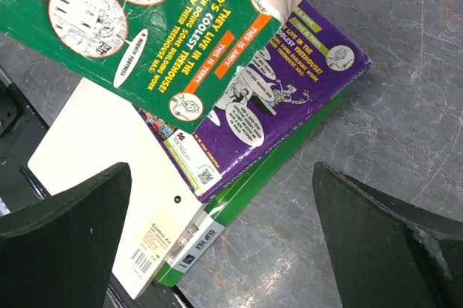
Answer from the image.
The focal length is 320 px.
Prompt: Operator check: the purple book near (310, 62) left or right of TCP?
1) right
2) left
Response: 1)

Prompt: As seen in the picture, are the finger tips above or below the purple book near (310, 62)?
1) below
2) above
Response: 1)

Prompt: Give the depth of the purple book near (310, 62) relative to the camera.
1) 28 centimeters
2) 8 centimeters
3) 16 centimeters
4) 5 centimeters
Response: 1)

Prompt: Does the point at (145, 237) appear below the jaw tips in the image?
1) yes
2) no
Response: 1)

